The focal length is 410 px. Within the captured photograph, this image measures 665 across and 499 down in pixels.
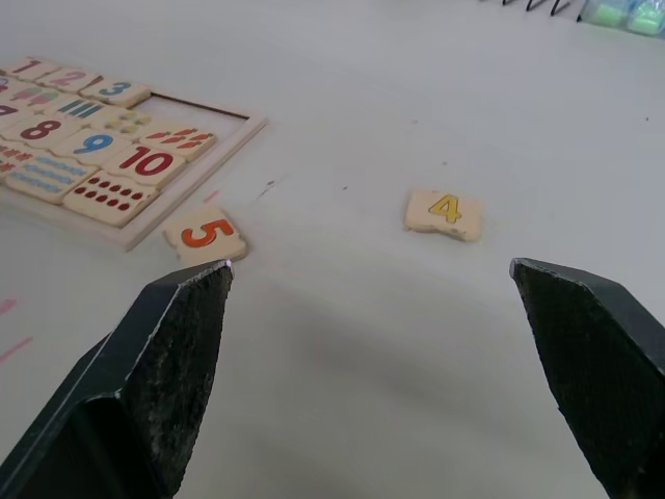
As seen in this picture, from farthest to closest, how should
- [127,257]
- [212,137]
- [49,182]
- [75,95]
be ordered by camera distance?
[75,95] > [212,137] > [49,182] > [127,257]

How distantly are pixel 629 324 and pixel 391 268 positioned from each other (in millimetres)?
111

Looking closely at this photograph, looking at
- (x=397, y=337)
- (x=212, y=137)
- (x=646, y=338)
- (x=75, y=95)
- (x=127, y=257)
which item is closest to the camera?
(x=646, y=338)

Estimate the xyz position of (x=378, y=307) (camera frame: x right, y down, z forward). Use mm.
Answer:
(18, 23, 158)

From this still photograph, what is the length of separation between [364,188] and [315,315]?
0.276 feet

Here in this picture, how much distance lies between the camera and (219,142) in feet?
0.769

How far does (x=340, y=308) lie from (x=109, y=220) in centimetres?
11.1

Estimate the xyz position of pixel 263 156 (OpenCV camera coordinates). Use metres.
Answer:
(-0.039, -0.051, 0.230)

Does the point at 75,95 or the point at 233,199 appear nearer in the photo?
the point at 233,199

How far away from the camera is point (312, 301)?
159 mm

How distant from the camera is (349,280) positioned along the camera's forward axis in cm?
16.8

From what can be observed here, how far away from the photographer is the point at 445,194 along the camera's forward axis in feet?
0.685

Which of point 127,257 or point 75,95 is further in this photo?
point 75,95

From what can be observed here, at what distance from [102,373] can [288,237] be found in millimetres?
130

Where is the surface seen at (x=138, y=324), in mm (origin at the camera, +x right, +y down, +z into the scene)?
(-31, 12, 65)

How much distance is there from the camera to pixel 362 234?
18.9cm

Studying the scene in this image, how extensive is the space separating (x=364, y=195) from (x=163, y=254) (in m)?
0.099

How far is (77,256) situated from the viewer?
17.1 cm

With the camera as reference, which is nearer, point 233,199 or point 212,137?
point 233,199

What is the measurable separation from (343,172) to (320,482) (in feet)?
0.507

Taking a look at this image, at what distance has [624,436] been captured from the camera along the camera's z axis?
2.49 inches

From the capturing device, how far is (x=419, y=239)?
0.187 m

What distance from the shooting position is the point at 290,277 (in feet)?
0.550
